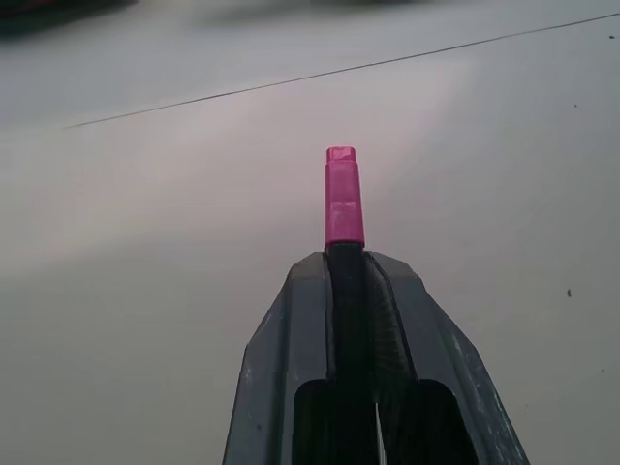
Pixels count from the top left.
Question: Estimate how far the marker at pixel 347,282 lies from the cap at pixel 343,197 in the physical scene. Measure in metres.
Answer: 0.028 meters.

Question: Work out how far the surface at 333,161 is from the surface at 418,282. Measure in metres.
Answer: 0.051 meters.

Question: Along the viewing direction, how far away is the cap at pixel 343,197 in metres?
Answer: 0.105 meters.

Question: Figure out whether the surface at 333,161 or the surface at 303,290 is nearer the camera.
Answer: The surface at 303,290.

